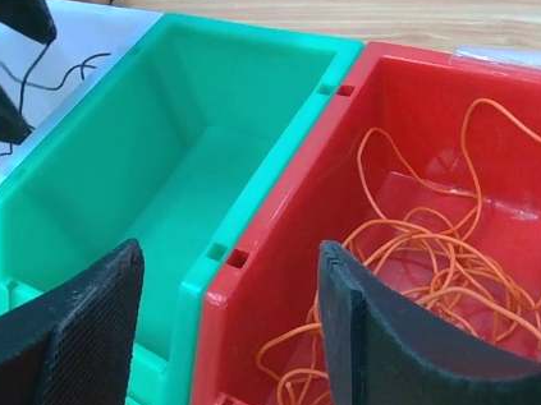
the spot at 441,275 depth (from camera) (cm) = 23
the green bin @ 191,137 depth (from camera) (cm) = 34
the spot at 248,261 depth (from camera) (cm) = 19
